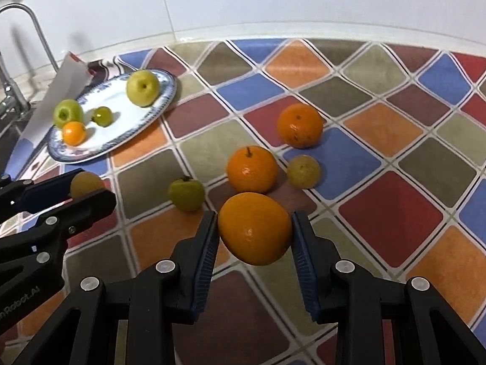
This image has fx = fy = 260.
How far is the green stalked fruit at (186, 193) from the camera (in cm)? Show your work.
Real size: about 2.8 cm
Opposite edges: (182, 177), (191, 211)
Apparent size = sqrt((191 - 182)^2 + (211 - 177)^2) = 35 px
Depth = focal length * real size / apparent size = 260 * 2.8 / 35 = 20.8 cm
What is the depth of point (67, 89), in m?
0.390
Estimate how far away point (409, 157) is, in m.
0.218
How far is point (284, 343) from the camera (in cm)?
12.7
